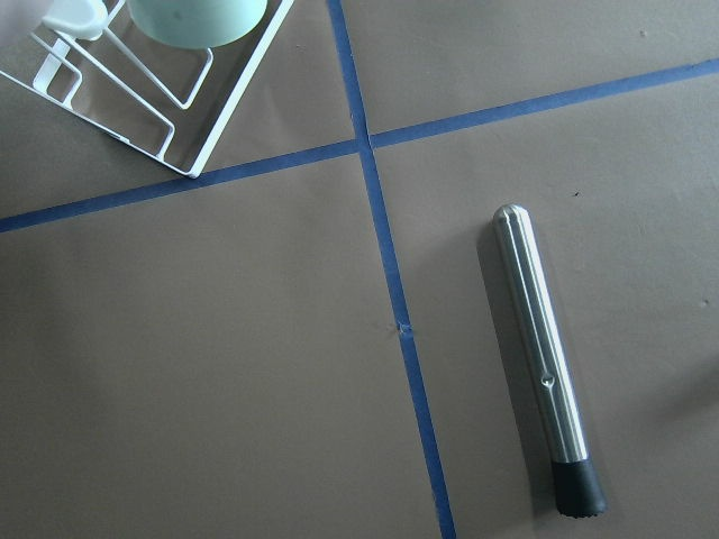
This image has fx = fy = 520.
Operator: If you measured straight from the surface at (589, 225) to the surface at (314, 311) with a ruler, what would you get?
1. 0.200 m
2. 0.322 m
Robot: 1
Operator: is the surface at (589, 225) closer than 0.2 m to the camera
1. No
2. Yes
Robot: 1
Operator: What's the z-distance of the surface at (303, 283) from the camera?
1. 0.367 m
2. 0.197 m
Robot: 1
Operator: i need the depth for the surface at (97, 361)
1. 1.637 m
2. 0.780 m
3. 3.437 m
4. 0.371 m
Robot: 4
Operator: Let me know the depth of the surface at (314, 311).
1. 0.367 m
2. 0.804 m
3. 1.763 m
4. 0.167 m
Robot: 1
